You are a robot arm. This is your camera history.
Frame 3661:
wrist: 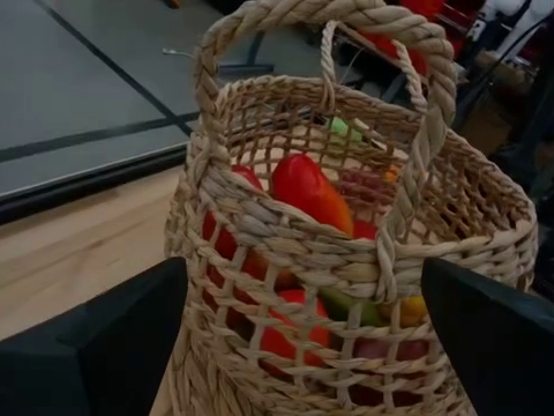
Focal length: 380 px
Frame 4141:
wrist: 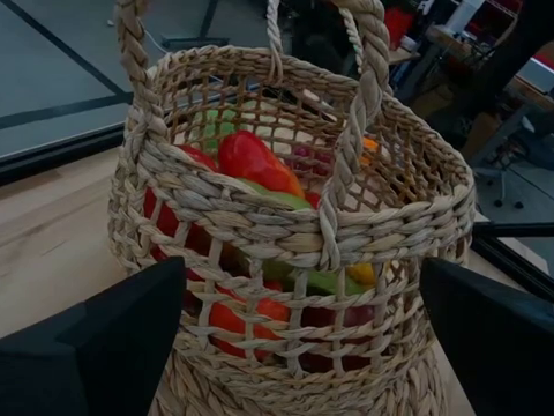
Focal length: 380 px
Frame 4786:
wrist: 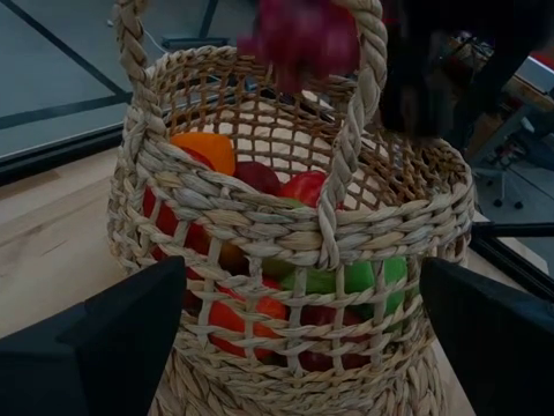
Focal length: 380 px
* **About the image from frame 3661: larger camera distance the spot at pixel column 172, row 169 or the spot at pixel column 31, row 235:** spot at pixel column 172, row 169
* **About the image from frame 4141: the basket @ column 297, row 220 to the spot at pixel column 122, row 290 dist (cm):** 11.0
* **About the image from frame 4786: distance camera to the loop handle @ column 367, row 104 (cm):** 15.3
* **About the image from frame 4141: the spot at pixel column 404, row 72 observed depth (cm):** 261.1
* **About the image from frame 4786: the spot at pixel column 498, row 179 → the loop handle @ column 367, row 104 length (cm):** 452.5
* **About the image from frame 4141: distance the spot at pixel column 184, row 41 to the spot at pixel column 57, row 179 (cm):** 298.0
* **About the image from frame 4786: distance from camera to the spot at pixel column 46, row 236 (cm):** 36.1
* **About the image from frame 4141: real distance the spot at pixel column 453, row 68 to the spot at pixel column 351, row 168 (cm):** 270.7
